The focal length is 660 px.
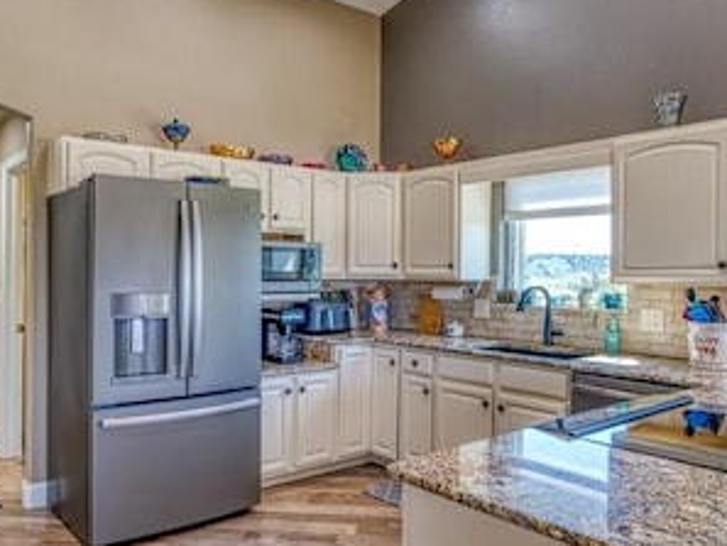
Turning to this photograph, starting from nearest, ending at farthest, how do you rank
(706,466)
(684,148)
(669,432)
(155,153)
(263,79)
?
(706,466), (669,432), (684,148), (155,153), (263,79)

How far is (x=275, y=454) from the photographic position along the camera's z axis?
12.9ft

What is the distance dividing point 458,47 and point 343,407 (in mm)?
2590

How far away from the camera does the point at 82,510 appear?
318cm

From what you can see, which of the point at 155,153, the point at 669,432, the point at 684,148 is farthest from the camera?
the point at 155,153

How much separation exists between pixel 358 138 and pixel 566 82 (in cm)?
169

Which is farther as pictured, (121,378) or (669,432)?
(121,378)

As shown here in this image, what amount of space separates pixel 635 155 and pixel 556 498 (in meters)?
2.46

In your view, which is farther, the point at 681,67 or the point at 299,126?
the point at 299,126

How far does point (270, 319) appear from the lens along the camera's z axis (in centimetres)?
428

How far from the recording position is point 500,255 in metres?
4.38

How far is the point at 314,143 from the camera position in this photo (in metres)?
4.84

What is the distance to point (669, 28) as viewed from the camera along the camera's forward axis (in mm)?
3531

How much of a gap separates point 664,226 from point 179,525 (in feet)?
9.14

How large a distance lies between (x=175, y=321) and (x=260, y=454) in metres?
0.97

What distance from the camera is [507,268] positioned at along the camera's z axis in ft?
14.4

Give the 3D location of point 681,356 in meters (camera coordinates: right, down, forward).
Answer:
(1.67, 0.44, 3.52)

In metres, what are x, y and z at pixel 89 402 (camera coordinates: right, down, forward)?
(-1.28, 0.61, 3.10)

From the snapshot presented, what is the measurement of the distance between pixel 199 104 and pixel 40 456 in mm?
2303

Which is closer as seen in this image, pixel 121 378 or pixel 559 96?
pixel 121 378

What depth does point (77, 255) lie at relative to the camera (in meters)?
3.25

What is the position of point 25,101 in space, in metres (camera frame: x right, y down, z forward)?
(-1.85, -0.94, 3.61)

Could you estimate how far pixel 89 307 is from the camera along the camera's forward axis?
3093 mm
